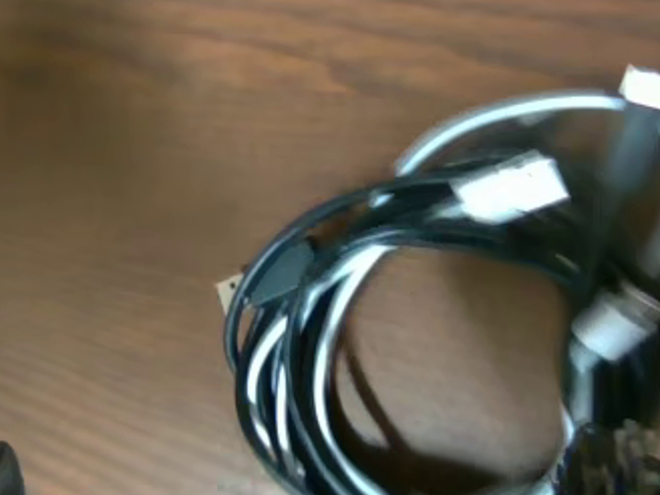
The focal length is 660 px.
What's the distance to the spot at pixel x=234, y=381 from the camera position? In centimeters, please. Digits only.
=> 21.0
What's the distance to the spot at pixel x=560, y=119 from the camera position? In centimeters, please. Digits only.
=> 21.2
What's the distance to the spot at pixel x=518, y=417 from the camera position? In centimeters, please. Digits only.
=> 19.8
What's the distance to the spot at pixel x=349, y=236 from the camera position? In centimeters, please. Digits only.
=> 20.4
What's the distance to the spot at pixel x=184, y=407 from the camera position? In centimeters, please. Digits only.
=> 23.4
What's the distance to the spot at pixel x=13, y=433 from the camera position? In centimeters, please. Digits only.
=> 25.7
